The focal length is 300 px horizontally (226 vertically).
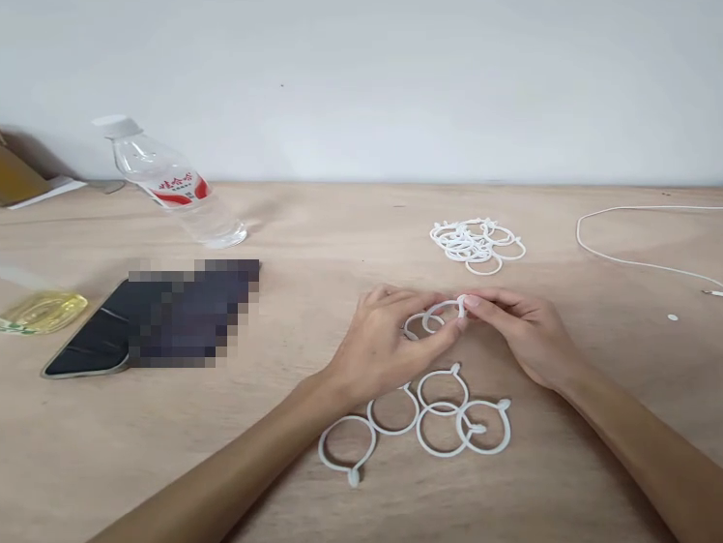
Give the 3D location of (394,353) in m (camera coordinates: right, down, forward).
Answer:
(0.027, 0.080, 0.237)

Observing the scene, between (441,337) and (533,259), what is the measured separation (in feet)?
0.739

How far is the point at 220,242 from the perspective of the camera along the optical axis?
0.497 meters

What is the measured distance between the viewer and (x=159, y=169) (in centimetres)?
38.9

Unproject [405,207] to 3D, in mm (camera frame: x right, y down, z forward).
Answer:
(76, -144, 490)

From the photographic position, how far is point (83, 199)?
660 mm

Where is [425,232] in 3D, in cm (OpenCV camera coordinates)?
(9.8, -7.8, 43.8)

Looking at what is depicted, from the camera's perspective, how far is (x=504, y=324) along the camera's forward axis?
9.48 inches

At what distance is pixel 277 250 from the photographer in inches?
17.92

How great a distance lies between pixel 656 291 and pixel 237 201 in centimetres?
66.0

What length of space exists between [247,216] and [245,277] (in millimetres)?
180

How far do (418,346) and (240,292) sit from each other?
0.276 meters

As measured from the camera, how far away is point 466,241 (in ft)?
1.267

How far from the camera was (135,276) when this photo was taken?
0.408 metres

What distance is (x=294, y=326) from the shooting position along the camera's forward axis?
362mm

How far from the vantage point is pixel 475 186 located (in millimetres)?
515

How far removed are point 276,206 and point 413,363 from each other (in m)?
0.450
